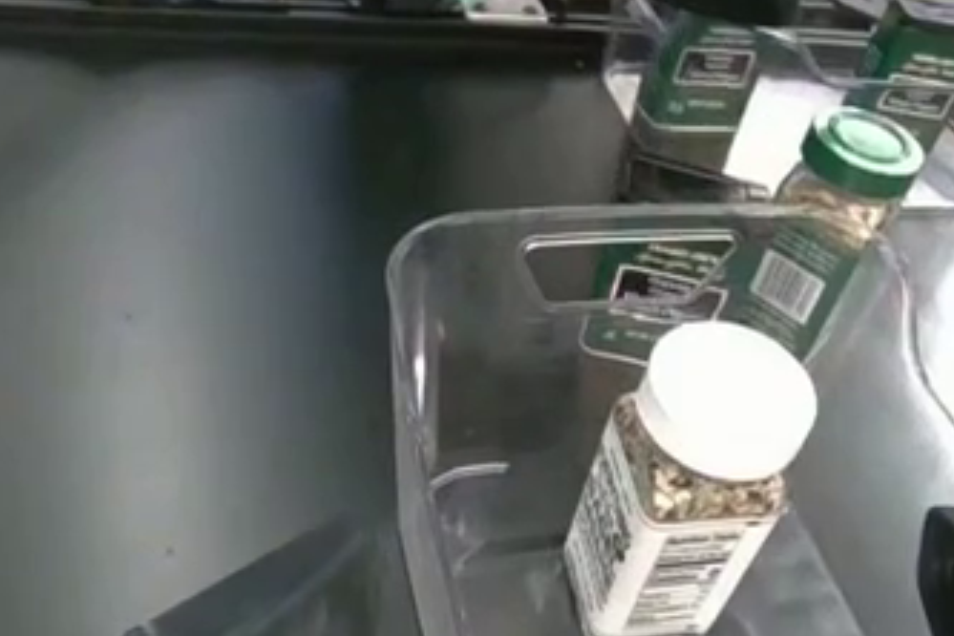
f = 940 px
Which side should I shove the white lid at (726, 402) from, right or left, so it slides out of the frame across the closer side edge?
(a) left (b) right

(a)

If the image is split into two equal columns numbered 0 and 1 from the right, which holds the white-lidded jar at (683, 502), column 1 or column 0?
(a) column 0 (b) column 1

(a)

If the green lid at (860, 150) drifted to the right in the image, would it gain clearance from the white-lidded jar?
(a) no (b) yes

(b)

First claim: the white lid at (726, 402) is nearer the camera than the green lid at (860, 150). Second claim: the green lid at (860, 150) is nearer the camera than the white lid at (726, 402). Which is true, the second claim or the first claim?
(a) the second claim (b) the first claim

(b)

Sliding a ruler held flat across the picture from its bottom edge upward, which of the white-lidded jar or the white lid at (726, 402) does the ruler reach first?
(a) the white-lidded jar (b) the white lid

(a)

Measuring in pixels up from the bottom edge of the photo, is the white-lidded jar at a lesser height than the white lid at (726, 402)?
(a) yes (b) no

(a)

